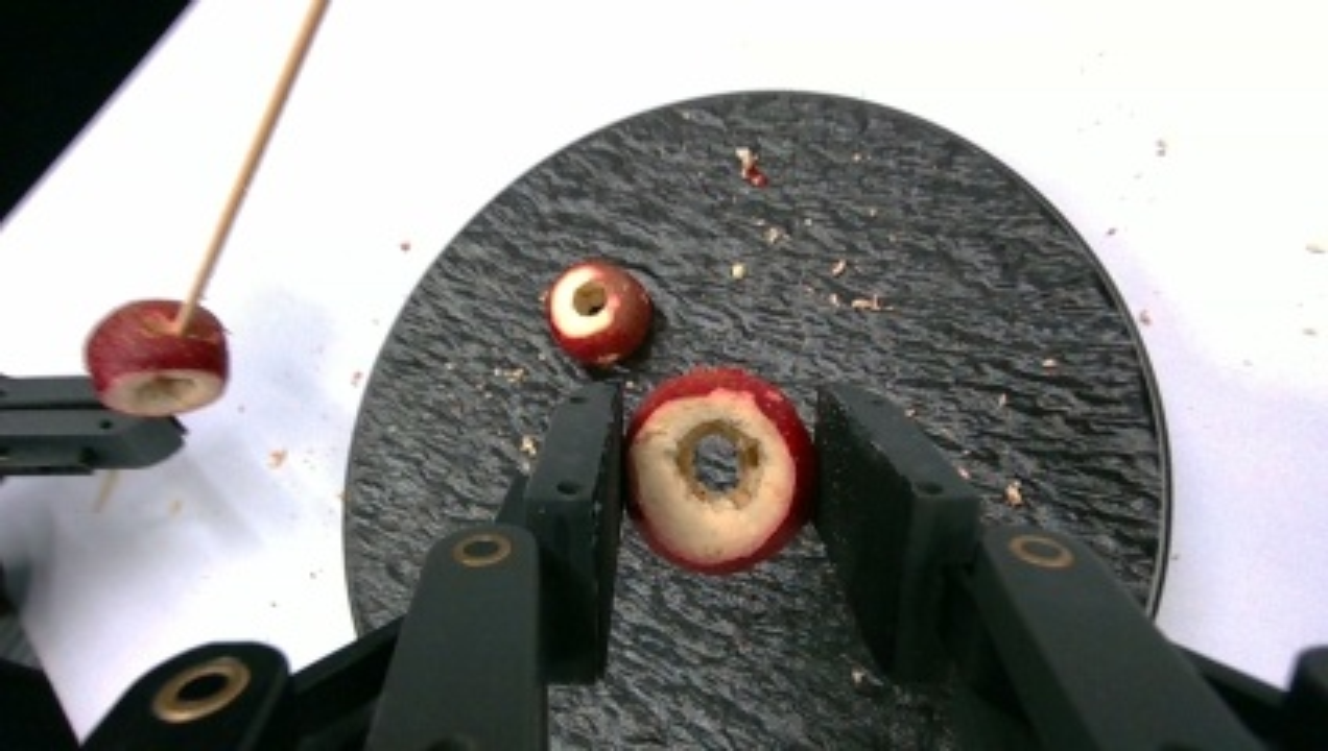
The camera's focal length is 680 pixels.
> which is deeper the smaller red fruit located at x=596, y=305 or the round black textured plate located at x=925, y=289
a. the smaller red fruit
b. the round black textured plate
a.
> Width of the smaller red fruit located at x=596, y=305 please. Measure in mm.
27 millimetres.
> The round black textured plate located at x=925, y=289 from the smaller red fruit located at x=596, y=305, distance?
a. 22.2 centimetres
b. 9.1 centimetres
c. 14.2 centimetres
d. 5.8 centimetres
b.
